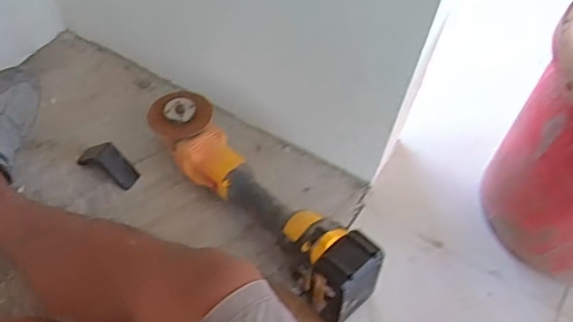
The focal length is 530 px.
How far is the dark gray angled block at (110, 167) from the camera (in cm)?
80.0
